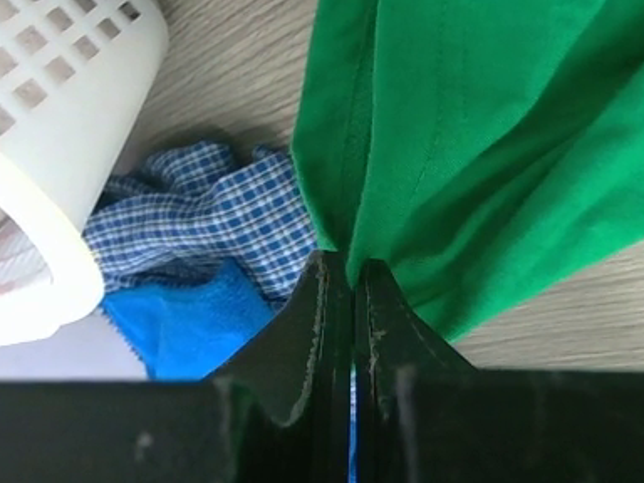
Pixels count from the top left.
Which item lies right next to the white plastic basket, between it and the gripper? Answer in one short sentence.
A blue and white checked cloth lies next to the white basket.
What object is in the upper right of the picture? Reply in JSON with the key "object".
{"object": "green cloth"}
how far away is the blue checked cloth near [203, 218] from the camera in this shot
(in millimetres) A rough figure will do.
251
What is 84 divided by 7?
12
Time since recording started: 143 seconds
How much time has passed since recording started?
143 seconds
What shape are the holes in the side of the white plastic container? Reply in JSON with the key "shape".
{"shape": "square"}
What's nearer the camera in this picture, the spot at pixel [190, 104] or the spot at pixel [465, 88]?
spot at pixel [465, 88]
